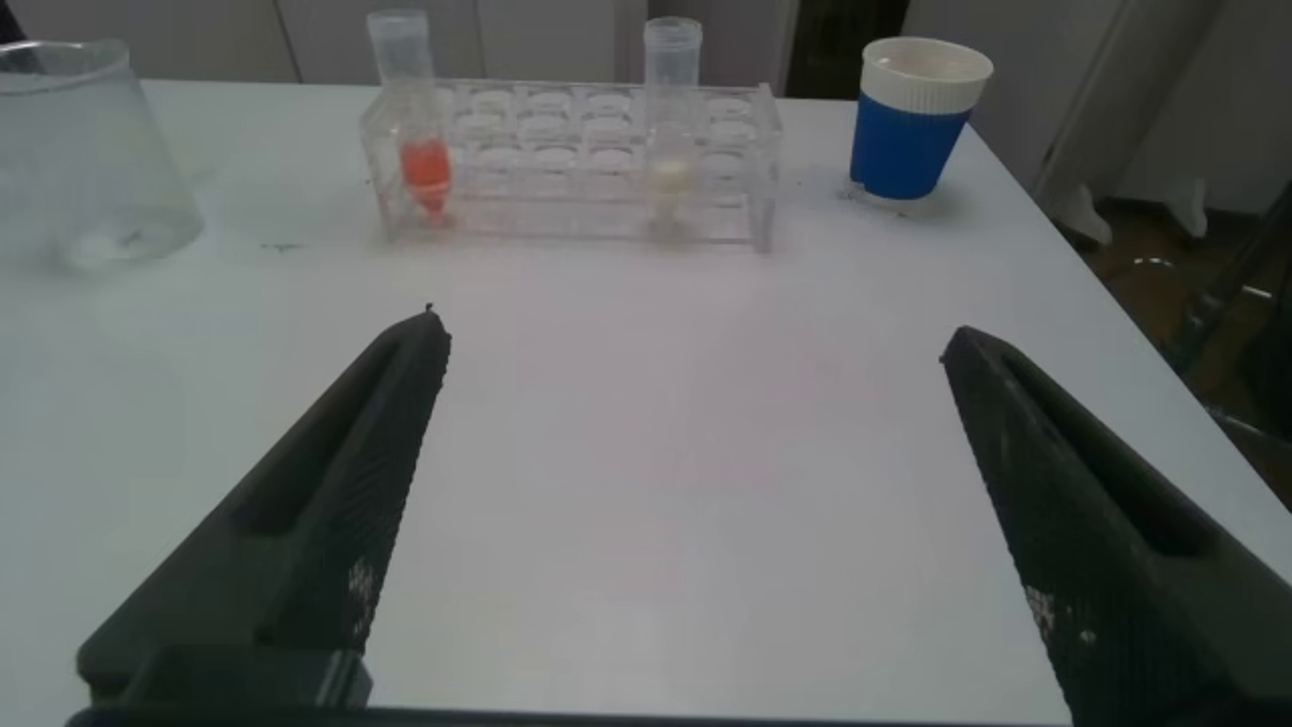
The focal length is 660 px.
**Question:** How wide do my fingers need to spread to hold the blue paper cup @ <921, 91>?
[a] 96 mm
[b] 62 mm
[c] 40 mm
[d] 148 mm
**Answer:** [b]

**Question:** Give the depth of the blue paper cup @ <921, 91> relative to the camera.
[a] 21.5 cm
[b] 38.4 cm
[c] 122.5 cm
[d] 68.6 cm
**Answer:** [b]

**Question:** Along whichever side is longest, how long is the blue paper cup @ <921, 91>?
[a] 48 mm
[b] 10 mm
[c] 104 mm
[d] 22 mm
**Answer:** [c]

